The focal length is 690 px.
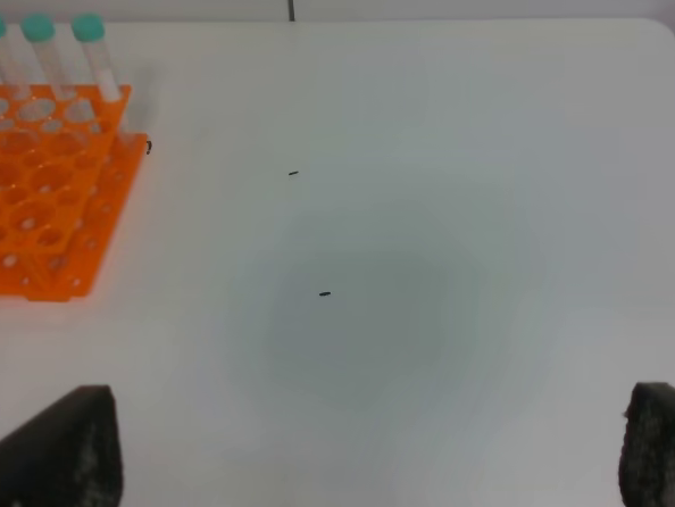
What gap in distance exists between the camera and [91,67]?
506 millimetres

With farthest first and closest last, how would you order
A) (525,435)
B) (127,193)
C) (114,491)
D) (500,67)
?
1. (500,67)
2. (127,193)
3. (525,435)
4. (114,491)

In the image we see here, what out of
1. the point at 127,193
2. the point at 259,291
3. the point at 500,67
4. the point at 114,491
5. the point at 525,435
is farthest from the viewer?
the point at 500,67

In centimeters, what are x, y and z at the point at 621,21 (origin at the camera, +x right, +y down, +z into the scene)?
(27.8, -22.8, 68.1)

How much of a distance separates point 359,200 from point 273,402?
0.588ft

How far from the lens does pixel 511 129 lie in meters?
0.580

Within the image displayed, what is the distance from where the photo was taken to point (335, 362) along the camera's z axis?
0.437 m

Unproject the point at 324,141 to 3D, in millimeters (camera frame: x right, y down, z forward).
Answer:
(-11, -93, 575)

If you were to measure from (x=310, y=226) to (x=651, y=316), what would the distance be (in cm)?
24.1

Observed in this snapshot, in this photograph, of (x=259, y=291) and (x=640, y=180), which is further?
(x=640, y=180)

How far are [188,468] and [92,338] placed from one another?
11.6 centimetres

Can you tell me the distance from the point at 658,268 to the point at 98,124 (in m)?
0.415

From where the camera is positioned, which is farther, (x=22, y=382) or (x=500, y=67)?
(x=500, y=67)

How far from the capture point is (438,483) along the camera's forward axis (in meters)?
0.385

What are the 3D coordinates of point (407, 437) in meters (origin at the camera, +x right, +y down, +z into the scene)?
(0.041, 0.107, 0.403)

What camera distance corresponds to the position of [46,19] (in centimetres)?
49.8

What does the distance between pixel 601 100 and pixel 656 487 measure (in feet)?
1.814

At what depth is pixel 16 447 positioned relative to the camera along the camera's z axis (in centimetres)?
9.6

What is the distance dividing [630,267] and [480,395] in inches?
5.98

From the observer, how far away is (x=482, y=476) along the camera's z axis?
387 millimetres

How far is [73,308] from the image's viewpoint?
18.49 inches

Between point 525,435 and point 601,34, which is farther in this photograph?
point 601,34

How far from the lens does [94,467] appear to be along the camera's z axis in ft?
0.361
